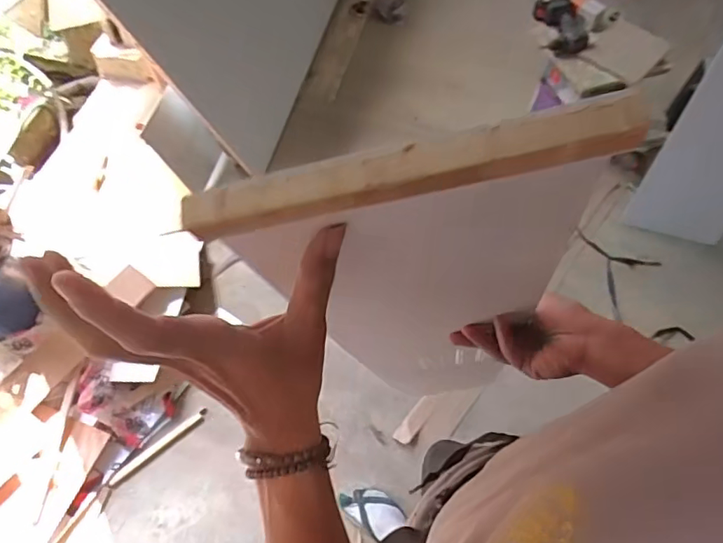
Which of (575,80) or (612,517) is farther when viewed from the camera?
(575,80)

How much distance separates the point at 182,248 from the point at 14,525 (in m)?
0.948

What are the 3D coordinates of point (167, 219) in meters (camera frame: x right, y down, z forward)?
(-0.709, -0.184, 1.953)

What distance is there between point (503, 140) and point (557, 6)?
1932 mm

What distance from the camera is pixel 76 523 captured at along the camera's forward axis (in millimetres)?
1418

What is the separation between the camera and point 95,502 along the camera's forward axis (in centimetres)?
144.9

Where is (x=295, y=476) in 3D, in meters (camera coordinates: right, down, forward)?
(-0.038, 0.120, 0.306)

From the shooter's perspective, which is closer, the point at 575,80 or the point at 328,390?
the point at 328,390

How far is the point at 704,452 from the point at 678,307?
2.123 metres

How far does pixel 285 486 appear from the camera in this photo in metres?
0.304

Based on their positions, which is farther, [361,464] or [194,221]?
[361,464]

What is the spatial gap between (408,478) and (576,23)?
1.549 metres

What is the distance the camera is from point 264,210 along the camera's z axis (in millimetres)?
231

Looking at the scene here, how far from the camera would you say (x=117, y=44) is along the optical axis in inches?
98.64

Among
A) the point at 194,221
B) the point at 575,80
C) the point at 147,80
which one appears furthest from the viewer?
the point at 147,80

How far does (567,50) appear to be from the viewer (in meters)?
1.826

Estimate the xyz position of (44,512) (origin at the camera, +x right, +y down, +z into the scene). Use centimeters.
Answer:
(-84.7, 64.7, 139.4)

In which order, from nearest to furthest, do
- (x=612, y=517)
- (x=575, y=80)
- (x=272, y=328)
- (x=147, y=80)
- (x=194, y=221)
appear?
(x=612, y=517)
(x=194, y=221)
(x=272, y=328)
(x=575, y=80)
(x=147, y=80)

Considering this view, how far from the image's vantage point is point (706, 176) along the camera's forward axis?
5.590 feet

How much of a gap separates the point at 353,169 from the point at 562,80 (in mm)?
1940

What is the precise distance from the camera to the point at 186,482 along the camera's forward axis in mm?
1475

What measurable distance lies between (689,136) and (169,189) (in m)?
1.730

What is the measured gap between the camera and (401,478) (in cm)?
148.5
